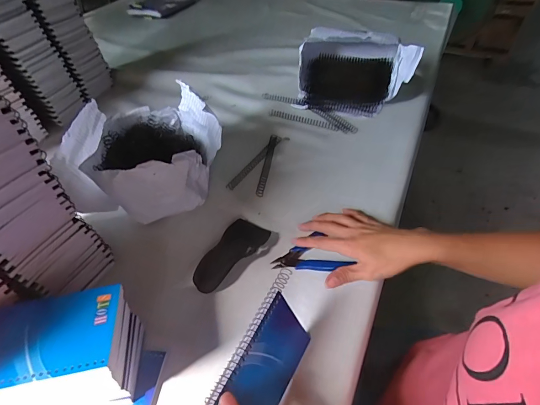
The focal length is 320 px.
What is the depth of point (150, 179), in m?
0.467
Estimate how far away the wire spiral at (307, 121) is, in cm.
67.0
